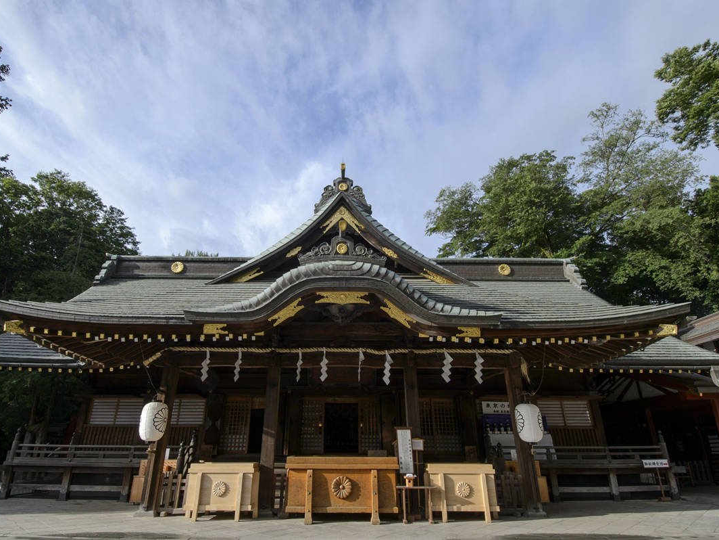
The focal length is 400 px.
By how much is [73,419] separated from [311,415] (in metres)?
9.94

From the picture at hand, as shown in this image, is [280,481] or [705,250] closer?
[280,481]

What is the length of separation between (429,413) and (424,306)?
5.34 meters

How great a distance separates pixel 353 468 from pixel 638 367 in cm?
834

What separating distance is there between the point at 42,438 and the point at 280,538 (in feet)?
41.3

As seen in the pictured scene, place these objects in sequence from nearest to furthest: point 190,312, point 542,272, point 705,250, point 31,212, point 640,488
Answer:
point 190,312 → point 640,488 → point 542,272 → point 705,250 → point 31,212

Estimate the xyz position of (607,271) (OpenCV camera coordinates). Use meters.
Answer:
(14.67, 0.06, 24.27)

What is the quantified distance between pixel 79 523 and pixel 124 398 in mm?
5212

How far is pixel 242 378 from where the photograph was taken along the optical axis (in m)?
11.0

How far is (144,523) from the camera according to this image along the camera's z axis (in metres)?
6.50

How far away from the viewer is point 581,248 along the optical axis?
2285cm

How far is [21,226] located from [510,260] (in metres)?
27.1

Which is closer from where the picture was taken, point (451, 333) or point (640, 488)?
point (451, 333)

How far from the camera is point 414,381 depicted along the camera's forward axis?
26.5ft

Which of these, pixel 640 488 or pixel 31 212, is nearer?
pixel 640 488

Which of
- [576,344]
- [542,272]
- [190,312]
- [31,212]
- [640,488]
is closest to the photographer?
[190,312]

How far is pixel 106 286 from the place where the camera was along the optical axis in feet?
39.0

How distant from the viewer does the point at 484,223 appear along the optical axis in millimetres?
27206

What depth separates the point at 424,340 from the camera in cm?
835

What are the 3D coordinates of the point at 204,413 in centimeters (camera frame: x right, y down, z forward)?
(-426, 392, 1072)

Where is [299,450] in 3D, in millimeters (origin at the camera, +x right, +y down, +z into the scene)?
(-1639, 4849, 10647)

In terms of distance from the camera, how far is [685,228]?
21.1 m

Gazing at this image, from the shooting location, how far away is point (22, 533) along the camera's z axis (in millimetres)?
5689
